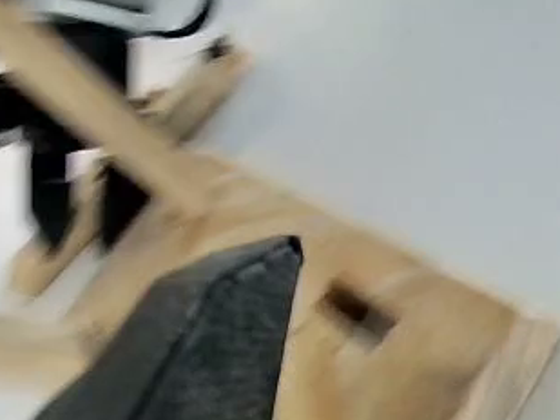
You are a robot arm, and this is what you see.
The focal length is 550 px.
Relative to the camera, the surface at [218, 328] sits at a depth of 0.071 meters.
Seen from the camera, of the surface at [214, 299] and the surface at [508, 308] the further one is the surface at [508, 308].
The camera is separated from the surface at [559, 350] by 0.146 meters.
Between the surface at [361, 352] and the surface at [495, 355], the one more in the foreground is the surface at [495, 355].
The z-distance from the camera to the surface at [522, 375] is 0.149 meters.
